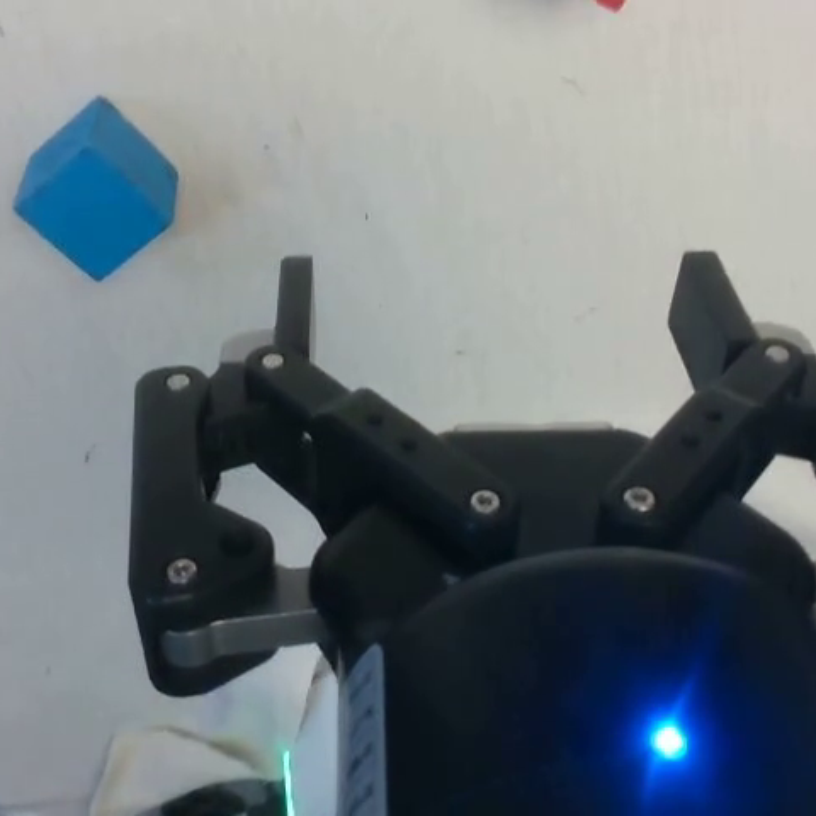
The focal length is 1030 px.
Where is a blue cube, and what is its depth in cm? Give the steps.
Pixel: (96, 189)
Edges: (47, 141), (148, 242)
Apparent size = sqrt((148 - 47)^2 + (242 - 141)^2) = 143 px
Physical size: about 6.6 cm
Distance = focal length * physical size / apparent size = 1030 * 6.6 / 143 = 47.5 cm
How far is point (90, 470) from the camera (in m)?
0.621
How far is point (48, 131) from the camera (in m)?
0.484
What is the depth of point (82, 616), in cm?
70.6
